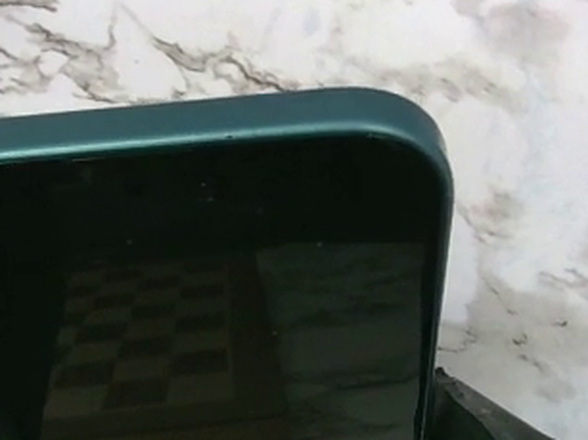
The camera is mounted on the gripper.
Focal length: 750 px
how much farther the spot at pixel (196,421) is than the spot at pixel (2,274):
3 cm
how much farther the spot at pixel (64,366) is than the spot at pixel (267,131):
3 cm
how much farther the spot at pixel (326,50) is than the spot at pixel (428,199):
18 cm
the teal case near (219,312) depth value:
10 cm
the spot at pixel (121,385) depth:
11 cm
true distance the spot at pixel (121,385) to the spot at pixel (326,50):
18 cm
